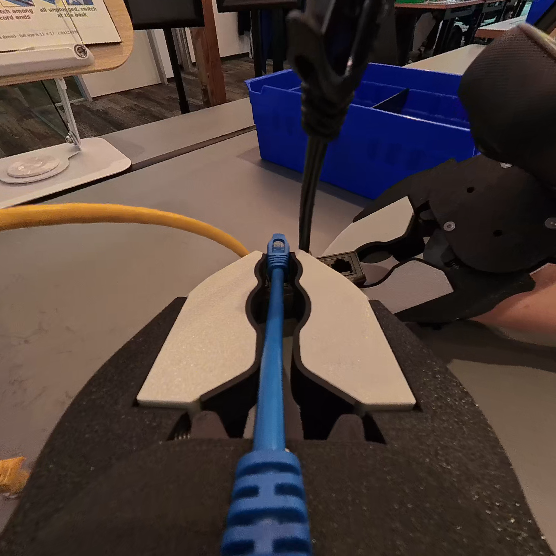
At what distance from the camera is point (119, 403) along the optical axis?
0.064 meters

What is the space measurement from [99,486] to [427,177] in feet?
0.671

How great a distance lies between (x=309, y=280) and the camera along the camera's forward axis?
105 millimetres

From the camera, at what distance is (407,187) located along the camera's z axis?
0.181 m

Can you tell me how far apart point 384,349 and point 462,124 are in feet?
1.495

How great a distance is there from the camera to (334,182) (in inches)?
14.27

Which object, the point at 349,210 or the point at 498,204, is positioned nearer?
the point at 498,204

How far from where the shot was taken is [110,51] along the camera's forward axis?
0.324m

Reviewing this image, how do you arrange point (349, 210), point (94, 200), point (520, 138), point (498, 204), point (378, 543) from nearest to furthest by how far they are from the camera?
point (378, 543) → point (520, 138) → point (498, 204) → point (349, 210) → point (94, 200)

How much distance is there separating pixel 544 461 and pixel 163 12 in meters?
1.236

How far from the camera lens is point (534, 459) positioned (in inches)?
6.23

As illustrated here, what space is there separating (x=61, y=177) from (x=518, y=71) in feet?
1.597

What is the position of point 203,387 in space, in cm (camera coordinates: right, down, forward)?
(-1.8, 2.6, 6.7)

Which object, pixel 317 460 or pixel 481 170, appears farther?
pixel 481 170

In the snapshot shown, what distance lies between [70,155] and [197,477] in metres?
0.533

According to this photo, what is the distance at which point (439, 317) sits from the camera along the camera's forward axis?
151 millimetres

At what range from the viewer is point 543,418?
172 mm

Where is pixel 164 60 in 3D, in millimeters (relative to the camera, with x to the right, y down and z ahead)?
(-1439, -2764, 3445)

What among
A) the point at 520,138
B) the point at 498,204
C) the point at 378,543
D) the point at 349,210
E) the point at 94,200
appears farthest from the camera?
the point at 94,200

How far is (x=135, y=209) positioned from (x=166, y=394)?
0.057 metres

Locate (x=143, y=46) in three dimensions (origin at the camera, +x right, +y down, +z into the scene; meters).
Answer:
(-1.608, -2.780, 3.250)

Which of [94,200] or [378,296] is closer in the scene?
[378,296]

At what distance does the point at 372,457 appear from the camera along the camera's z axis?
51mm
